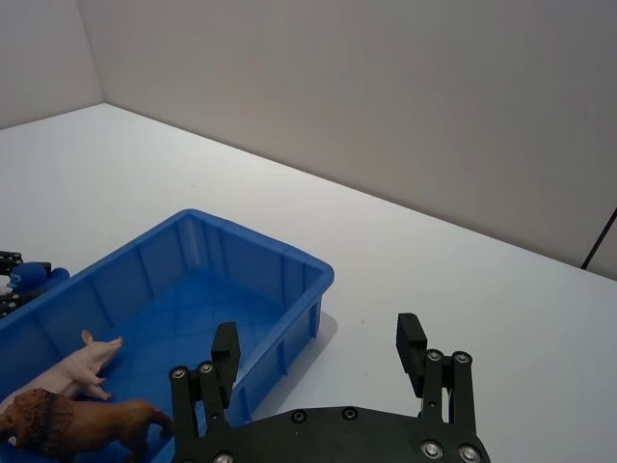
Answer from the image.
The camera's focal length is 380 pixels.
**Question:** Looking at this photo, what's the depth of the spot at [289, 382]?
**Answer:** The camera is separated from the spot at [289, 382] by 314 millimetres.

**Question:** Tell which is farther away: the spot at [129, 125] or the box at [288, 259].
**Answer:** Between the spot at [129, 125] and the box at [288, 259], the one lying at greater depth is the spot at [129, 125].

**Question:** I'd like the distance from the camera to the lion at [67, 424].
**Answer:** Relative to the camera, the lion at [67, 424] sits at a depth of 221 millimetres.

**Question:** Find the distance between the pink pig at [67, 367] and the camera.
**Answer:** The photo places the pink pig at [67, 367] at a depth of 281 millimetres.

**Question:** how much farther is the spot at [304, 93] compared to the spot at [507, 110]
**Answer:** Seen from the camera, the spot at [304, 93] lies further off than the spot at [507, 110] by about 140 millimetres.

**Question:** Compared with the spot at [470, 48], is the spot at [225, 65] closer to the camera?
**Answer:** No.

